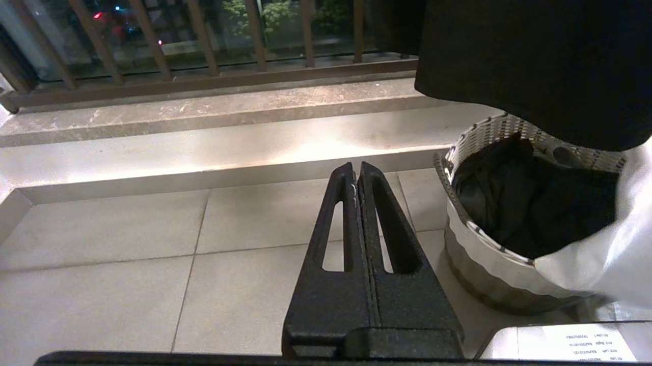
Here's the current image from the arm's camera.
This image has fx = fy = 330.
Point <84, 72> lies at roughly 86.2 cm from the camera.
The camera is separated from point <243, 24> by 80.8 cm.
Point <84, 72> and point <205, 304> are 67.4 cm apart.
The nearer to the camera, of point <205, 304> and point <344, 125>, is point <205, 304>.
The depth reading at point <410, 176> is 97.9 cm.
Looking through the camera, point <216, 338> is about 71.1 cm away.
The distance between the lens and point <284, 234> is 88.0 cm.
